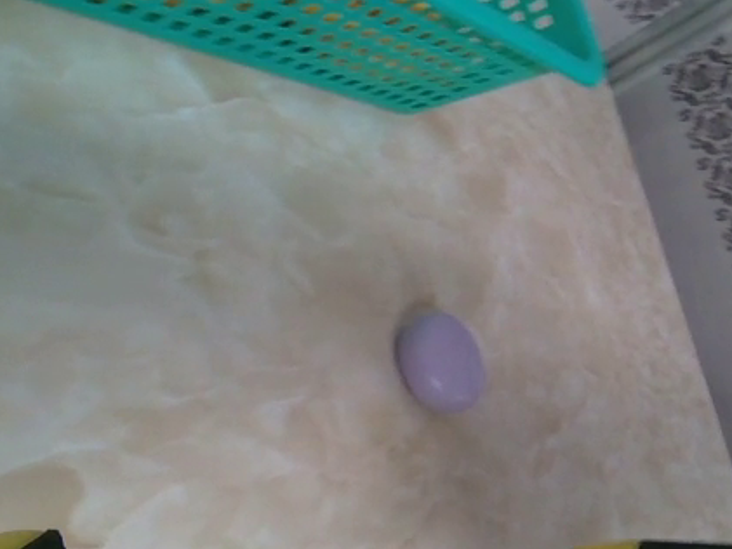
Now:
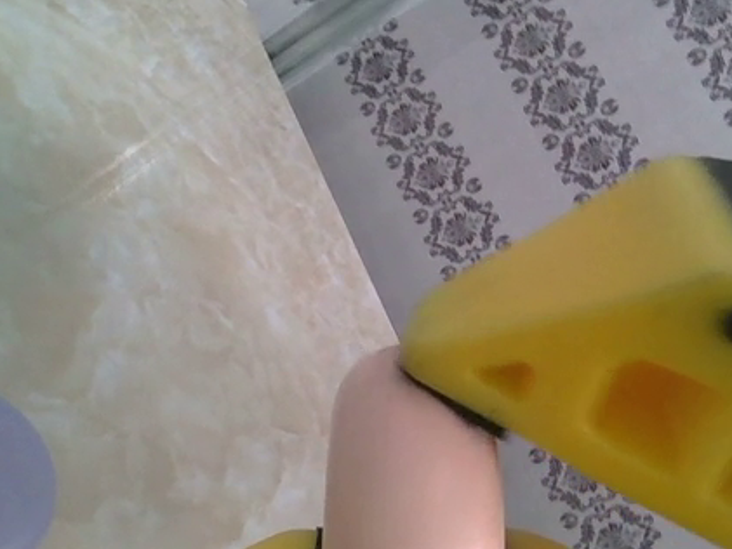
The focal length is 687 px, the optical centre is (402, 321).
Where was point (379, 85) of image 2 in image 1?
[700, 94]
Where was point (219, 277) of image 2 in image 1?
[558, 260]
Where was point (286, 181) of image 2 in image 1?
[609, 184]
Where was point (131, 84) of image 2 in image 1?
[513, 120]
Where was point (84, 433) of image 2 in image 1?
[485, 349]
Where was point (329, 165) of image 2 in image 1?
[644, 163]
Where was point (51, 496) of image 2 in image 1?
[482, 376]
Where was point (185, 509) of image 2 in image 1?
[531, 405]
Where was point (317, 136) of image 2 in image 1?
[637, 136]
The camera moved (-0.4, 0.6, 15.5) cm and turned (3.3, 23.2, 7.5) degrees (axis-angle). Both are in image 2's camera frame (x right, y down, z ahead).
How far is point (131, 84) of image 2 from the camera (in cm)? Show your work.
Same point in image 1: (513, 120)
Lens distortion: small
Without the rotation = (513, 120) rotated by (-3.3, -23.2, -7.5) degrees = (206, 164)
Parallax in y = 164 - 84 = 80 px
Pixels from centre = 164 - 321 = -157 px
Depth = (focal length * move down - pixels from centre * move ahead) / parallax = (687 * 0.6 - (-157) * 15.5) / 80 = (412.2 - (-2433.5)) / 80 = 2845.7 / 80 = 35.6 cm
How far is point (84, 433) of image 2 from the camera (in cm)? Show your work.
Same point in image 1: (485, 349)
Lens distortion: small
Without the rotation = (485, 349) rotated by (-3.3, -23.2, -7.5) degrees = (207, 398)
Parallax in x = 207 - 84 = 123 px
Pixels from centre = 207 - 402 = -195 px
Depth = (focal length * move right - pixels from centre * move ahead) / parallax = (687 * (-0.4) - (-195) * 15.5) / 123 = (-274.8 - (-3022.5)) / 123 = 2747.7 / 123 = 22.3 cm
